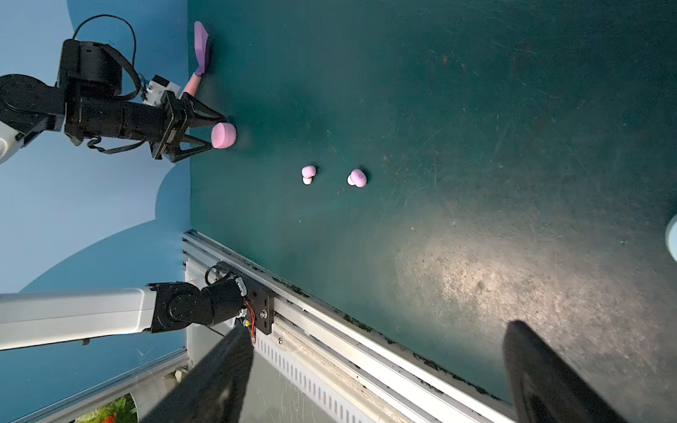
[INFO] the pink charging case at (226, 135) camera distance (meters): 0.556
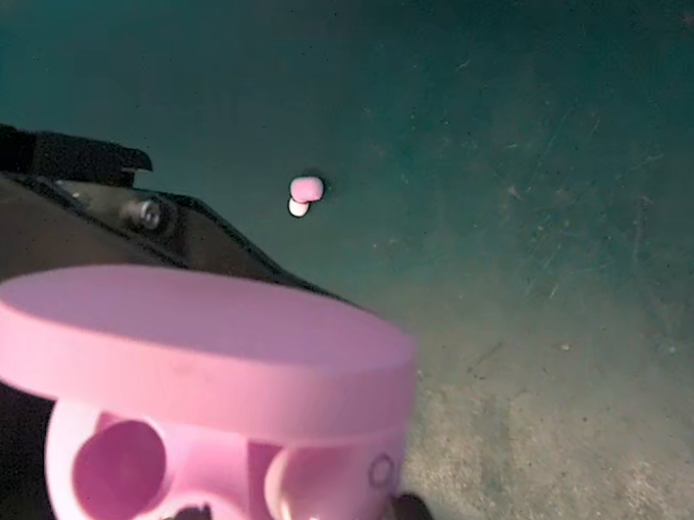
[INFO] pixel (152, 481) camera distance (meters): 0.116
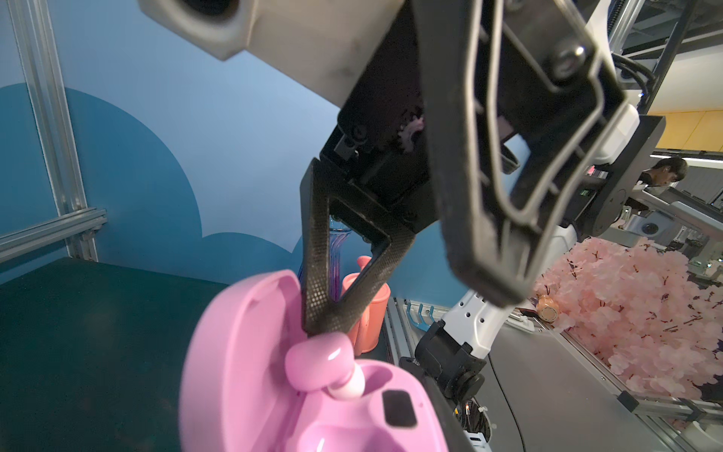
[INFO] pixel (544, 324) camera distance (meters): 0.791
